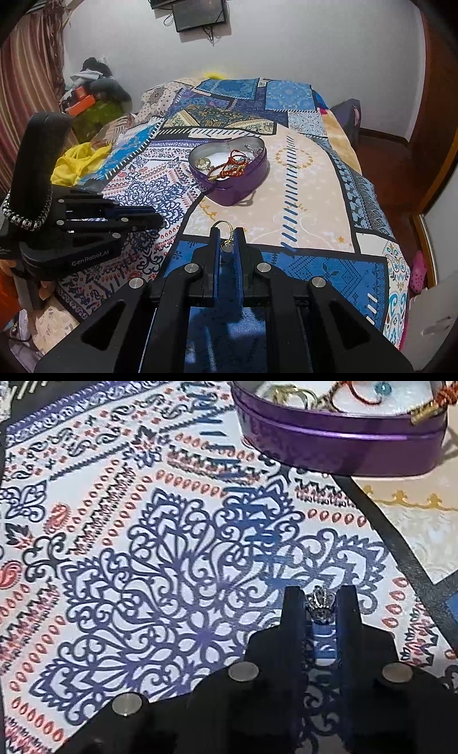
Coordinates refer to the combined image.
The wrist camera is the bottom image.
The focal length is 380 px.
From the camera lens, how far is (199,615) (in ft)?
0.461

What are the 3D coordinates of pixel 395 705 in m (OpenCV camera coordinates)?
(0.033, 0.030, 0.071)

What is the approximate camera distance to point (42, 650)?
0.141 m

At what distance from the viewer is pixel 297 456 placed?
15.5 cm

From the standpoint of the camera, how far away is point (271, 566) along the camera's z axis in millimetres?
141

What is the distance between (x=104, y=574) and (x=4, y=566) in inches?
2.11

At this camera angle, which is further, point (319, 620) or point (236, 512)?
point (236, 512)

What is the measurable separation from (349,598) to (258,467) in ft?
0.271

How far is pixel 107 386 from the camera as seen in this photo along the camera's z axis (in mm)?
201

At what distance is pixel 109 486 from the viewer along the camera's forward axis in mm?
177

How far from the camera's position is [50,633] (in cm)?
14.6

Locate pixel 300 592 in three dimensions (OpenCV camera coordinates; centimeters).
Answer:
(2.2, 0.8, 11.8)

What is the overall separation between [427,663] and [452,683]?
12mm

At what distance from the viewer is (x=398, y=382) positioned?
0.458 ft

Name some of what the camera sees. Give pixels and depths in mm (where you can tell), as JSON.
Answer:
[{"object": "small silver ring", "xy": [320, 599]}, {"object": "patchwork bedspread", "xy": [123, 574], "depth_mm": 154}, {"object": "purple heart-shaped tin", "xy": [340, 443], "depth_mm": 139}]

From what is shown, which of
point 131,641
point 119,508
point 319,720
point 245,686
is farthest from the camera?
point 119,508

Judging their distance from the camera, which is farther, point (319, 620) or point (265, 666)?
point (319, 620)

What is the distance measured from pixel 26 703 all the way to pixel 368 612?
133 mm
